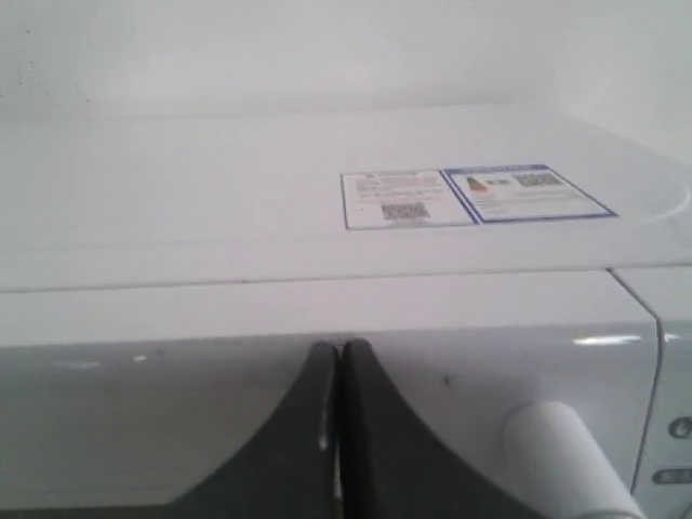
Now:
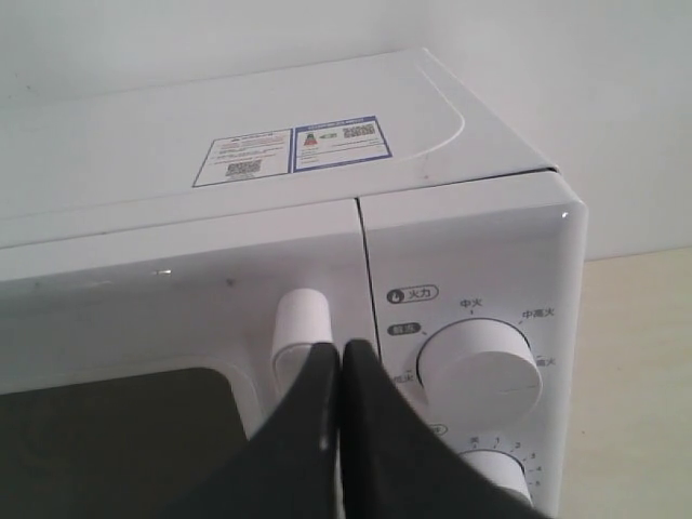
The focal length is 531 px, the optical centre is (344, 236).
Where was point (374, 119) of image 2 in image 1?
[547, 168]
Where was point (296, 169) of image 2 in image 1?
[484, 219]
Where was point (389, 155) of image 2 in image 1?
[612, 214]
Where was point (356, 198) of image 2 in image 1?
[608, 270]
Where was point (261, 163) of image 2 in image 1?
[425, 207]
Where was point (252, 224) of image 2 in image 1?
[467, 292]
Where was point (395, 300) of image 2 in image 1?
[680, 432]
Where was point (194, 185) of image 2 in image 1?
[347, 227]
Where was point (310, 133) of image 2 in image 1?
[469, 177]
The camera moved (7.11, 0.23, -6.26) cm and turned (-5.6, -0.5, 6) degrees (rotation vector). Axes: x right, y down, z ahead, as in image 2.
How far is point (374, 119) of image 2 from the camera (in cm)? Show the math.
Same point in image 1: (547, 168)
Lens distortion: small
Without the rotation = (547, 168) rotated by (5.6, 0.5, -6) degrees = (545, 92)
Parallax in x = 545 − 374 = 171 px
Pixels from centre = 545 − 344 = 201 px
Depth = (focal length × move right − pixels from centre × move ahead) / parallax = (531 × 7.11 − 201 × (-6.26)) / 171 = (3775.41 − (-1258.26)) / 171 = 5033.67 / 171 = 29.4 cm
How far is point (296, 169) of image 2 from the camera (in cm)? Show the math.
Same point in image 1: (484, 219)
Lens distortion: small
Without the rotation = (484, 219) rotated by (5.6, 0.5, -6) degrees = (485, 152)
Parallax in x = 485 − 296 = 189 px
Pixels from centre = 485 − 344 = 141 px
Depth = (focal length × move right − pixels from centre × move ahead) / parallax = (531 × 7.11 − 141 × (-6.26)) / 189 = (3775.41 − (-882.66)) / 189 = 4658.07 / 189 = 24.6 cm
